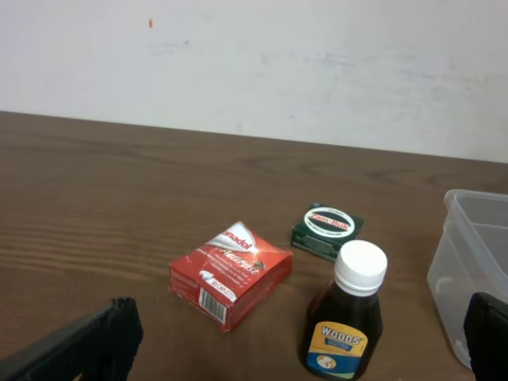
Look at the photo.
**How wide do my fingers need to spread to hold the red box at pixel (224, 276)?
[1] 15.3 cm [2] 8.1 cm**
2

**narrower than 1.2 cm, the white cap at pixel (361, 262)?
[1] No [2] Yes**
1

**How far away does the dark bottle at pixel (342, 329) sit from the point where this was shot?
[1] 22.1 cm [2] 5.8 cm [3] 11.4 cm**
1

**How much is the distance from the dark bottle at pixel (342, 329) to the dark green Zam-Buk ointment box at pixel (328, 228)?
[1] 15.7 cm [2] 10.7 cm**
1

**Next: the white cap at pixel (361, 262) or the dark green Zam-Buk ointment box at pixel (328, 228), which is closer to the camera?
[1] the dark green Zam-Buk ointment box [2] the white cap**
2

